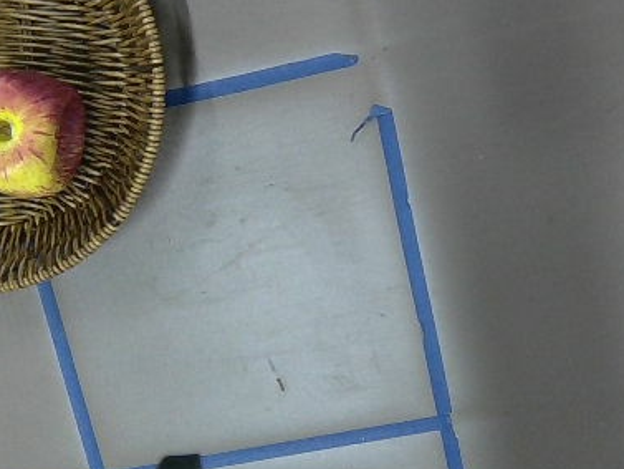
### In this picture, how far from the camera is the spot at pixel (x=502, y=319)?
~48.2 centimetres

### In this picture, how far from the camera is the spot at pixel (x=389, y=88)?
~45.9 centimetres

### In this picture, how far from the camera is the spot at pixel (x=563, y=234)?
~46.5 centimetres

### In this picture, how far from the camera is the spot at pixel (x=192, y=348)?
~51.4 centimetres

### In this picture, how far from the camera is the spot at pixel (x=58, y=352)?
~52.7 centimetres

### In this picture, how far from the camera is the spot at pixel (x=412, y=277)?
~48.4 centimetres

